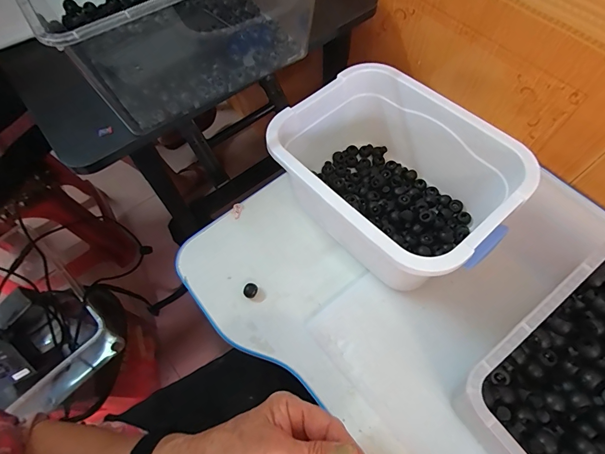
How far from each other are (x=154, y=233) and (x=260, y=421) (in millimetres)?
1081

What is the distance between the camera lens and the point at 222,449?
251 mm

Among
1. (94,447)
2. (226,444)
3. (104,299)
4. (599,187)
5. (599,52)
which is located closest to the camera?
(226,444)

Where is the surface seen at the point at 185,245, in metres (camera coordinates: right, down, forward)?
(-0.154, 0.025, 0.473)

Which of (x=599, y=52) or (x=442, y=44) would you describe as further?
(x=442, y=44)

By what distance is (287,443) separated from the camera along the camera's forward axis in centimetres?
24.9

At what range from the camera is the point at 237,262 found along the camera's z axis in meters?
0.465

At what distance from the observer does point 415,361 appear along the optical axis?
15.16 inches

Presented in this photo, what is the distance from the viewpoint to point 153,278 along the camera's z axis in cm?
114.5

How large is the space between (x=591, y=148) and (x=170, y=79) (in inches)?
21.02

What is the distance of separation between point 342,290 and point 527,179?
0.227 metres

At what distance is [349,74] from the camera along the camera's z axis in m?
0.442

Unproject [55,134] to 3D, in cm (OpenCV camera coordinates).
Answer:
(-48.8, -18.2, 70.7)

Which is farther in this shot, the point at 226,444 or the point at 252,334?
the point at 252,334

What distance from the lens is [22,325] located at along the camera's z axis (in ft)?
2.392

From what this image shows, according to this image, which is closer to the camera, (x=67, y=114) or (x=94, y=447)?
(x=94, y=447)

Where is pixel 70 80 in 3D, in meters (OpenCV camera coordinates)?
(-0.382, -0.241, 0.592)

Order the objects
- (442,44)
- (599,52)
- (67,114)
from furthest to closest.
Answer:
(67,114)
(442,44)
(599,52)

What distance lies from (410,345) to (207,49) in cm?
42.9

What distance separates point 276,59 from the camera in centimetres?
47.0

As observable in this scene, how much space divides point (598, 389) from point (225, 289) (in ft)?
1.199

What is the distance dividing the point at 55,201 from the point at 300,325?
2.490 feet

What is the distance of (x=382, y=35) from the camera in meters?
0.604
